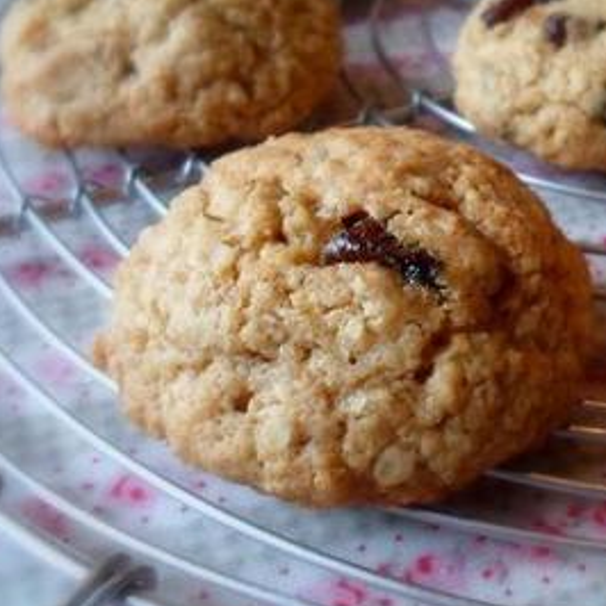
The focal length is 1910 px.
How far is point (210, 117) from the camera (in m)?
0.284
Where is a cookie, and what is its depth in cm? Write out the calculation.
Location: (349, 320)
Endpoints: (99, 338), (591, 306)
Apparent size = sqrt((591 - 99)^2 + (338 - 306)^2) = 493 px
Real size: about 5.9 cm
Depth = focal length * real size / apparent size = 1910 * 5.9 / 493 = 22.9 cm
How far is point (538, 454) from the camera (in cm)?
23.8
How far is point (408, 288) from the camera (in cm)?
22.7
